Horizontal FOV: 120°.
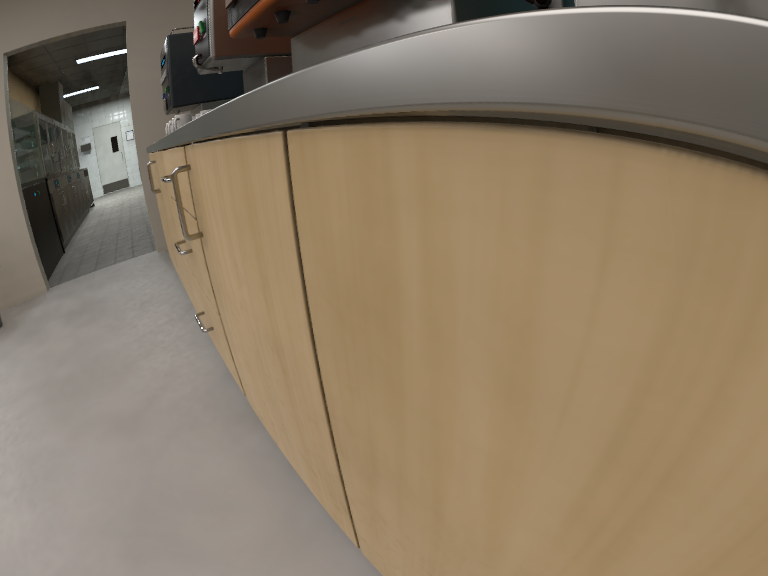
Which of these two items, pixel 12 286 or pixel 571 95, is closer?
pixel 571 95

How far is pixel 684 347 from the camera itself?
0.100 meters

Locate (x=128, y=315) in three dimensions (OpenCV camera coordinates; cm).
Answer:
(-148.5, 16.0, 177.7)

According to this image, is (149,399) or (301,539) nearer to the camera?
(301,539)

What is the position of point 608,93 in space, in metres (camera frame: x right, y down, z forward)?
(0.070, -0.061, 0.088)

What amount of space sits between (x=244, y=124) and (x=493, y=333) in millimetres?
318

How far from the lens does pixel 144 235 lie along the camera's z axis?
337.5 cm

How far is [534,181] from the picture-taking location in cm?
13.3

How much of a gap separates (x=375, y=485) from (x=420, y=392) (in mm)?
216

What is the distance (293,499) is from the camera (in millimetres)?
837

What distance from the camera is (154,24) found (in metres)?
2.035

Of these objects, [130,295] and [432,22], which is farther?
[130,295]

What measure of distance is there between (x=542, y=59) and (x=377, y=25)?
2.008ft

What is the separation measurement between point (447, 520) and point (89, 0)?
144.89 inches

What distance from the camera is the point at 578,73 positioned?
0.093 meters

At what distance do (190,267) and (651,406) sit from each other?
1367mm

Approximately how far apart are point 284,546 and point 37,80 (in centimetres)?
787.8

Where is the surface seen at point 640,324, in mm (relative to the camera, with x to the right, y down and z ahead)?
(95, 14, 113)

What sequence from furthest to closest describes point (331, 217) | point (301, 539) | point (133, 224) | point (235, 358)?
point (133, 224) → point (235, 358) → point (301, 539) → point (331, 217)

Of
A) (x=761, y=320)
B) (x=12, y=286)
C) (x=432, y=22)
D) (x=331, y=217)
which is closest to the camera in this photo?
(x=761, y=320)

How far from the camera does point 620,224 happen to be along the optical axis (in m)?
0.110

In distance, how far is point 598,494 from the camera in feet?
0.475

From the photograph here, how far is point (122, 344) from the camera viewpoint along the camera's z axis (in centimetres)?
150.7
